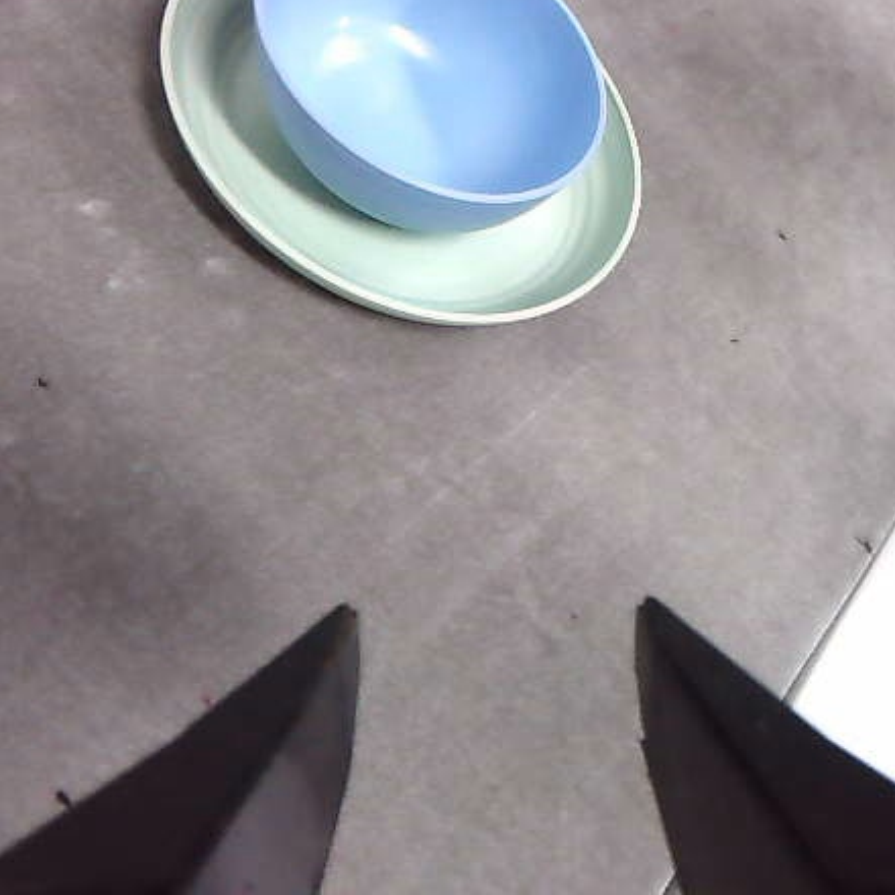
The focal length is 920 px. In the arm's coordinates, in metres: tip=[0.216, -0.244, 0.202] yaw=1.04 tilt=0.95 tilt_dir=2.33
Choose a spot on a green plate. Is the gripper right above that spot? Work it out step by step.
Green plate: at (519, 269)
Where the gripper would land: (281, 813)
Offset right in the picture ≈ 0.070 m
Offset up in the picture ≈ 0.212 m
Picture right, in the arm's axes = (cos(yaw), sin(yaw)) = (cos(1.04), sin(1.04)) = (0.506, 0.862)
Picture up, in the arm's axes = (-sin(yaw), cos(yaw)) = (-0.862, 0.506)
Move = offset right × picture right + offset up × picture up = 0.070 × (0.506, 0.862) + 0.212 × (-0.862, 0.506) = (-0.147, 0.168) m
Goal = tip + move = (0.216, -0.244) + (-0.147, 0.168) = (0.069, -0.076) m
Length of the move = √((-0.147)² + 0.168²) = 0.223 m
Lined up (within 0.02 m)? 0.223 ≥ 0.02, so no
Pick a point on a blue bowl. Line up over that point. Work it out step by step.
Blue bowl: at (434, 80)
Where the gripper would land: (281, 813)
Offset right in the picture ≈ 0.027 m
Offset up in the picture ≈ 0.296 m
Picture right, in the arm's axes = (cos(yaw), sin(yaw)) = (cos(1.04), sin(1.04)) = (0.506, 0.862)
Picture up, in the arm's axes = (-sin(yaw), cos(yaw)) = (-0.862, 0.506)
Move = offset right × picture right + offset up × picture up = 0.027 × (0.506, 0.862) + 0.296 × (-0.862, 0.506) = (-0.241, 0.173) m
Goal = tip + move = (0.216, -0.244) + (-0.241, 0.173) = (-0.025, -0.071) m
Length of the move = √((-0.241)² + 0.173²) = 0.297 m
Already lined up (within 0.02 m)? 0.297 ≥ 0.02, so no
